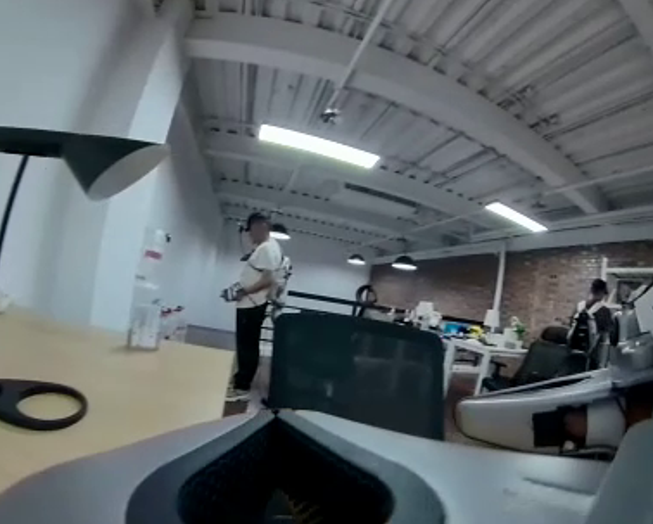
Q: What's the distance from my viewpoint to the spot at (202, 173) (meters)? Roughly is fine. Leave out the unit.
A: 3.6
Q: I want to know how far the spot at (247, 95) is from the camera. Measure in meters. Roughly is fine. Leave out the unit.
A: 2.5
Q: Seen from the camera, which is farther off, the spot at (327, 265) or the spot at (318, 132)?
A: spot at (327, 265)
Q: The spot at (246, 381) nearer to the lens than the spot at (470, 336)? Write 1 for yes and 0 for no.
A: 1
